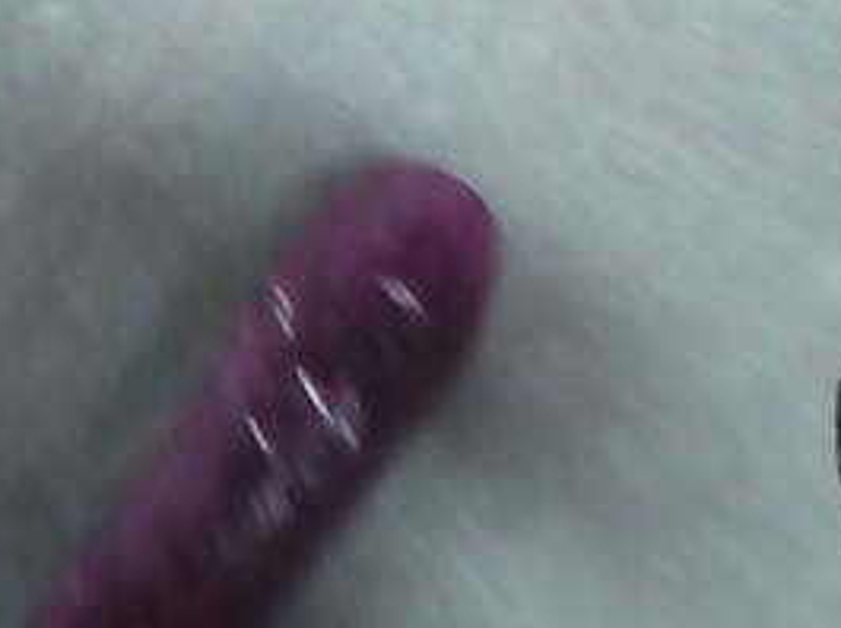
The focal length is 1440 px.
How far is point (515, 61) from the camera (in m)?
0.328
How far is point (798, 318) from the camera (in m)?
0.292
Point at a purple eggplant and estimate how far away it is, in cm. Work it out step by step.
Location: (350, 337)
Opposite edges: (148, 463), (294, 575)
Span in the image = √((294 − 148)² + (575 − 463)²) = 184 px
Real span ≈ 3.6 cm
Distance from the camera = focal length × real span / span in the image = 1440 × 3.6 / 184 = 28.2 cm
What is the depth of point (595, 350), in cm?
29.8
